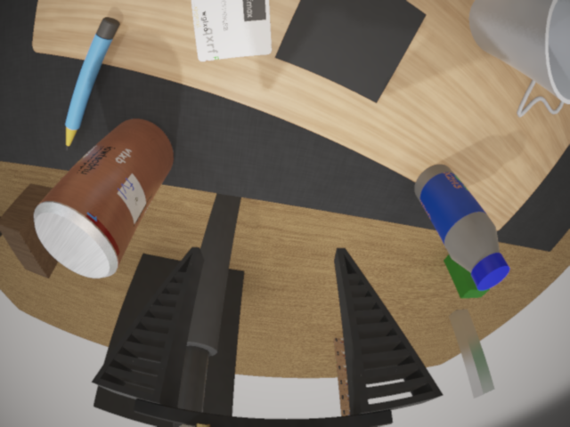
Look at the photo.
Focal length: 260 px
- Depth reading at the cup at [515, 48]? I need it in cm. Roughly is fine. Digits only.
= 9
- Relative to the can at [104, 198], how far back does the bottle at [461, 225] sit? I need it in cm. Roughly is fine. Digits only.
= 4
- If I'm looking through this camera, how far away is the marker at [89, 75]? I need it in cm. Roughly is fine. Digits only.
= 14
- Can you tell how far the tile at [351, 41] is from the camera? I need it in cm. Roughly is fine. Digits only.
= 15
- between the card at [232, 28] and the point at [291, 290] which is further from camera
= point at [291, 290]
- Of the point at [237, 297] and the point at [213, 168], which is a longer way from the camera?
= point at [237, 297]
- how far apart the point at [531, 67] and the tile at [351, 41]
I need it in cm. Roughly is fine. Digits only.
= 12
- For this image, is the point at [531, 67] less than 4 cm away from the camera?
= no
